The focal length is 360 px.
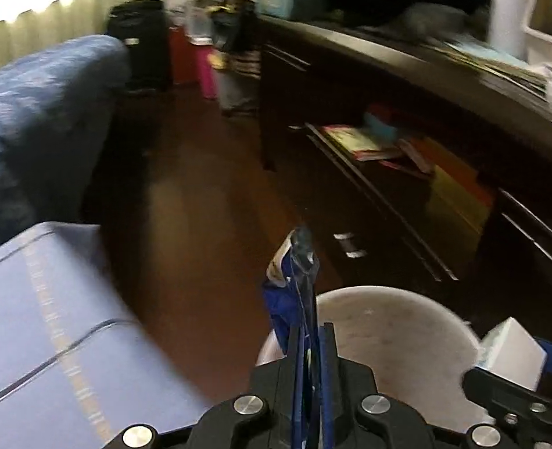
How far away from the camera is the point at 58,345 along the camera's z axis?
21.4 centimetres

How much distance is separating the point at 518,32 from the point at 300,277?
2.032ft

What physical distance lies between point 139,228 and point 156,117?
1.153 meters

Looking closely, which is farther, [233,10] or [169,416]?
[233,10]

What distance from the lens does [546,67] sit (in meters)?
0.375

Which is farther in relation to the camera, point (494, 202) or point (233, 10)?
point (233, 10)

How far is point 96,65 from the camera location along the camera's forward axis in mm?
1026

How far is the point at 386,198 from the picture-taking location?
617 millimetres

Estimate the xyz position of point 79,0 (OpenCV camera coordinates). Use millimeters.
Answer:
(-1558, -1736, 2049)

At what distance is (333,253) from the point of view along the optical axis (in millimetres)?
928

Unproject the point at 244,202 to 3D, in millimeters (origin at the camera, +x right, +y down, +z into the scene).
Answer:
(-115, -81, 1284)

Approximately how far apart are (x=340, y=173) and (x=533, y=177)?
48.6 centimetres

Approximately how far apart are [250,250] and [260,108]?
0.596 metres

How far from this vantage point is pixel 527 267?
1.026 ft

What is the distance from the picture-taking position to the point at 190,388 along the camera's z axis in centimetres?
19.9

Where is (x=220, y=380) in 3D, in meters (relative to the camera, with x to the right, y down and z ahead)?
(-0.128, 0.342, 0.729)

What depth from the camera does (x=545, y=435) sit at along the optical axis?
0.274ft

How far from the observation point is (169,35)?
7.408 ft

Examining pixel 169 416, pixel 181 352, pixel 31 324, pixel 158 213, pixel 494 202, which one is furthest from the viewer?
pixel 158 213

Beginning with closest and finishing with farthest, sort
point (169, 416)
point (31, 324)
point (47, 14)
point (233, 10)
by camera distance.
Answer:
point (169, 416) < point (31, 324) < point (233, 10) < point (47, 14)

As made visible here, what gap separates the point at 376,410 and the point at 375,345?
36.1 centimetres

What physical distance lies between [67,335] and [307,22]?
0.842 m
